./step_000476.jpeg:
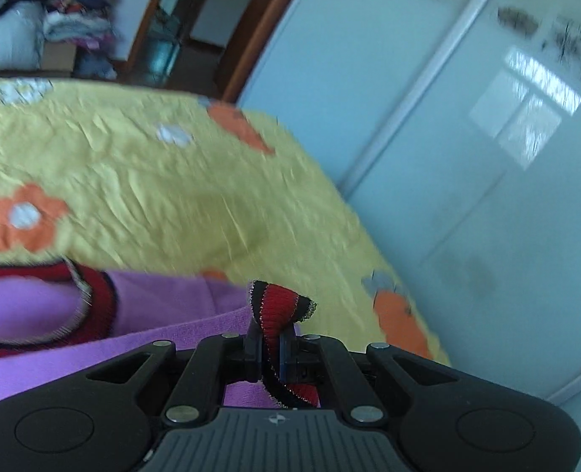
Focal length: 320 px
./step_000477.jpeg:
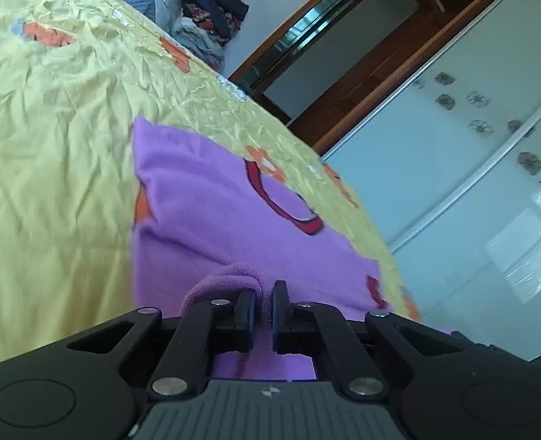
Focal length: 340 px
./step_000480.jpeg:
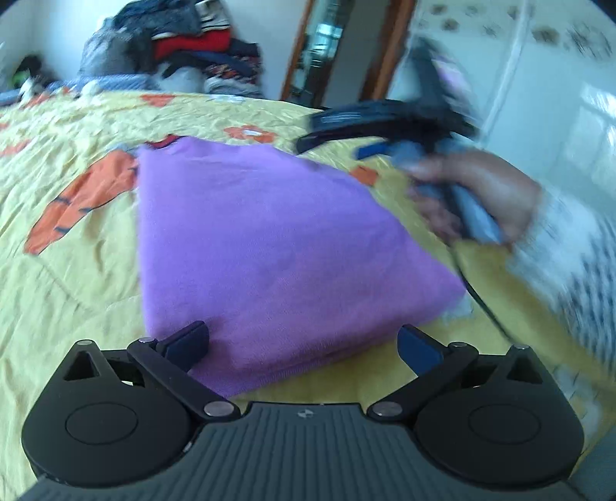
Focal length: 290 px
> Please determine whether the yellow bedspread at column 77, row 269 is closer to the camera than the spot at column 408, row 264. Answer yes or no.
Yes
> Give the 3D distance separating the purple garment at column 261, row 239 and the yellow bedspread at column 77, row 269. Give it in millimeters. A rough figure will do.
They're about 146 millimeters apart.
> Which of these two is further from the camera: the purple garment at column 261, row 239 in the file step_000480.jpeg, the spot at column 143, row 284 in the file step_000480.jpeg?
That's the purple garment at column 261, row 239 in the file step_000480.jpeg.
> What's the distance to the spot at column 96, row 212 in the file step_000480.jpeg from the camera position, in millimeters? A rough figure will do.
About 209 millimeters from the camera.
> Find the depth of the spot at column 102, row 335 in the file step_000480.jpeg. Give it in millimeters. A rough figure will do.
Roughly 137 millimeters from the viewpoint.
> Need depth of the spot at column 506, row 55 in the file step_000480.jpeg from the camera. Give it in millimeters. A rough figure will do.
The depth is 602 millimeters.
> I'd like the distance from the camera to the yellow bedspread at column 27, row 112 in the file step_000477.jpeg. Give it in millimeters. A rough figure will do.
About 218 millimeters.
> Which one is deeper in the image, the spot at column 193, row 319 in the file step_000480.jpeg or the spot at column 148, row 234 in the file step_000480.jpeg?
The spot at column 148, row 234 in the file step_000480.jpeg.
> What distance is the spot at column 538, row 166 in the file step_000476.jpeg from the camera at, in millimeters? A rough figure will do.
About 477 millimeters.
